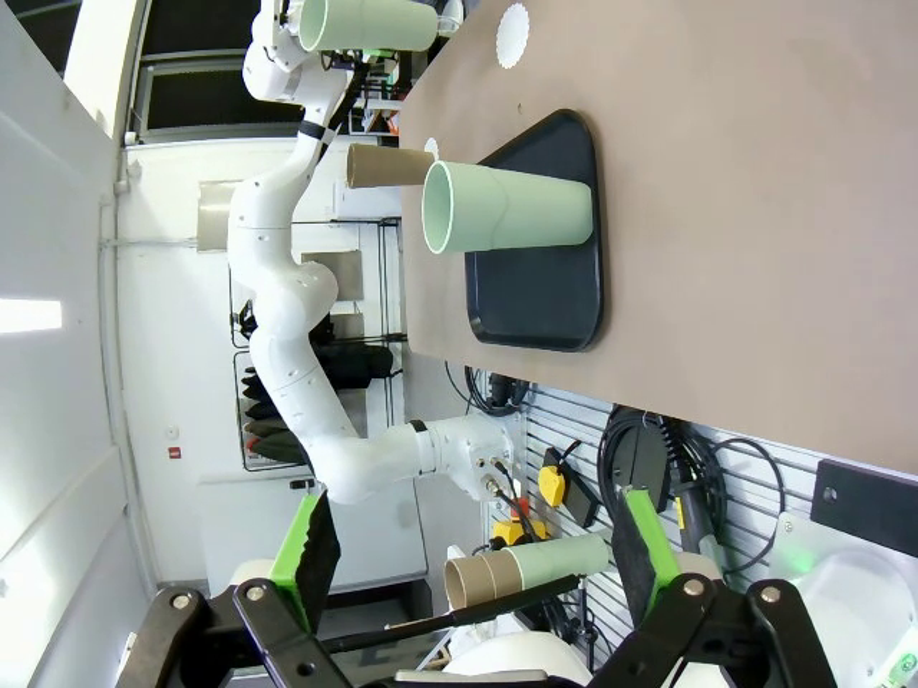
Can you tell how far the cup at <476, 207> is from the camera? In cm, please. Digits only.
43.9
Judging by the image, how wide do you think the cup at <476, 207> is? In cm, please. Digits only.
7.2
